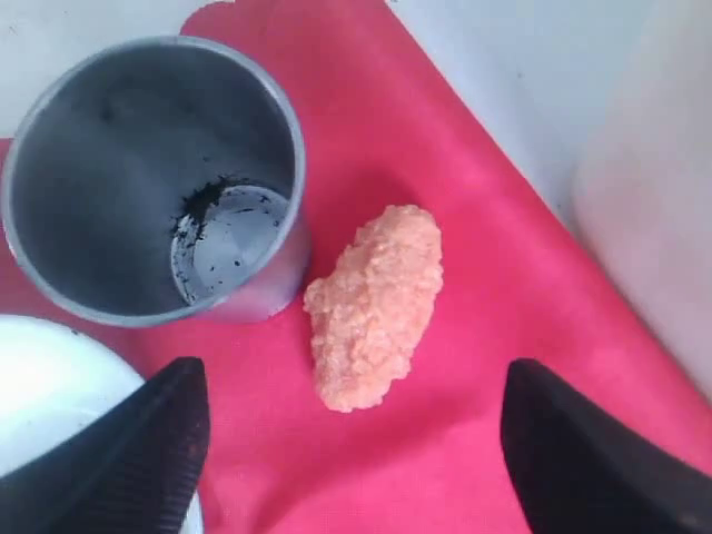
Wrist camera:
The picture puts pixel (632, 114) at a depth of 14.2 centimeters.
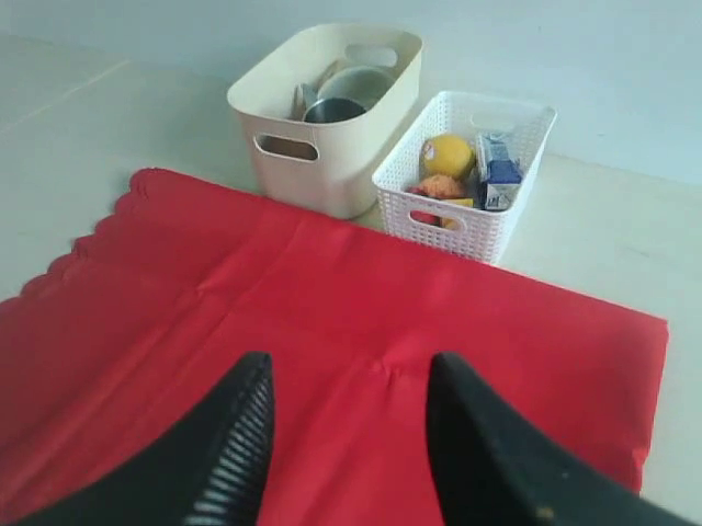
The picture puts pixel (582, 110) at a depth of 64.8 centimeters.
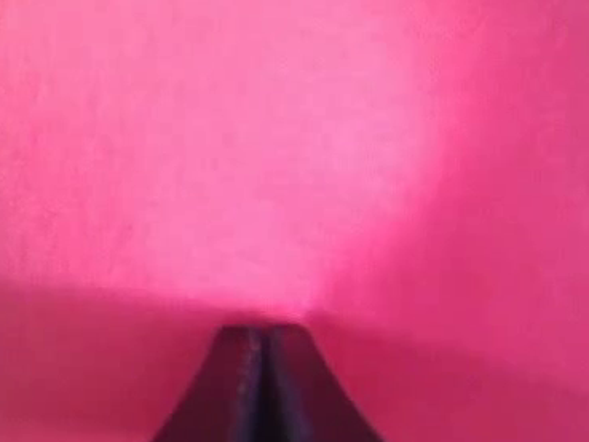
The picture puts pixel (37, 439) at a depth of 11.3 centimeters.
